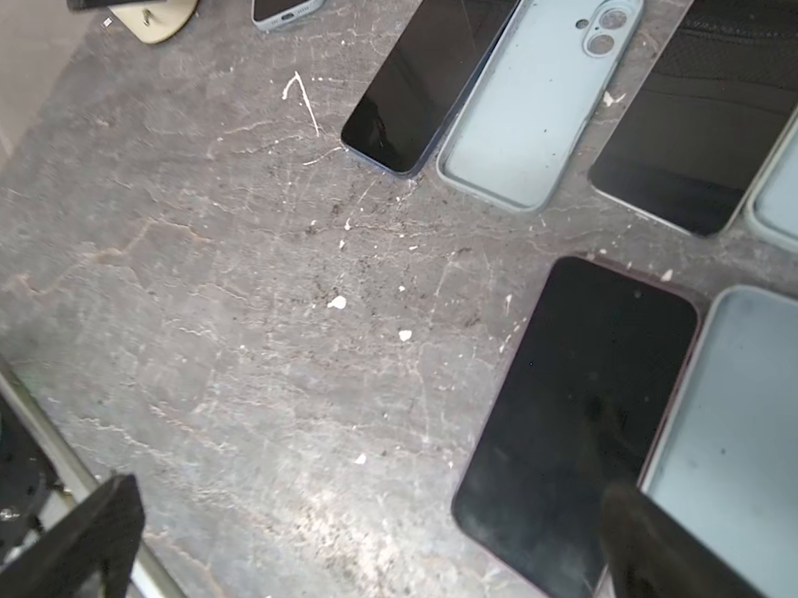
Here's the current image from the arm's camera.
1. What's the move from fingertips to the case at (536, 91), per gripper axis? Roughly is fine.
Right: 0.11 m, then up: 0.03 m, then forward: 0.24 m
2. What's the move from fingertips to the phone at (689, 147), per gripper axis? Roughly is fine.
Right: 0.17 m, then up: 0.01 m, then forward: 0.18 m
